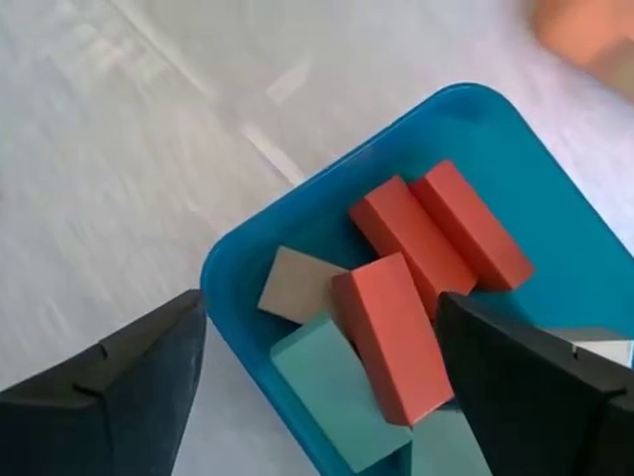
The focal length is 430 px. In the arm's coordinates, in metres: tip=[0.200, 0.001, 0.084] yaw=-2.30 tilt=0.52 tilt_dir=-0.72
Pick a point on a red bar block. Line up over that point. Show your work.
Red bar block: at (385, 319)
Where the gripper would land: (310, 309)
Gap right in the image ≈ 0.027 m
Gap up in the image ≈ -0.003 m
Image right, in the arm's axes = (cos(yaw), sin(yaw)) = (cos(-2.30), sin(-2.30)) = (-0.666, -0.746)
Image up, in the arm's axes = (-sin(yaw), cos(yaw)) = (0.746, -0.666)
Move = gap right × image right + gap up × image up = 0.027 × (-0.666, -0.746) + (-0.003) × (0.746, -0.666) = (-0.020, -0.018) m
New position = tip + move = (0.200, 0.001) + (-0.020, -0.018) = (0.180, -0.017) m
Length of the move = √((-0.020)² + (-0.018)²) = 0.027 m
Lined up to begin with (within 0.02 m)? 0.027 ≥ 0.02, so no
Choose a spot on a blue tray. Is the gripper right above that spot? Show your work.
Blue tray: at (591, 288)
Where the gripper would land: (310, 309)
Gap right in the image ≈ 0.107 m
Gap up in the image ≈ 0.008 m
Image right, in the arm's axes = (cos(yaw), sin(yaw)) = (cos(-2.30), sin(-2.30)) = (-0.666, -0.746)
Image up, in the arm's axes = (-sin(yaw), cos(yaw)) = (0.746, -0.666)
Move = gap right × image right + gap up × image up = 0.107 × (-0.666, -0.746) + 0.008 × (0.746, -0.666) = (-0.065, -0.085) m
New position = tip + move = (0.200, 0.001) + (-0.065, -0.085) = (0.135, -0.084) m
Length of the move = √((-0.065)² + (-0.085)²) = 0.107 m
Lined up (within 0.02 m)? 0.107 ≥ 0.02, so no
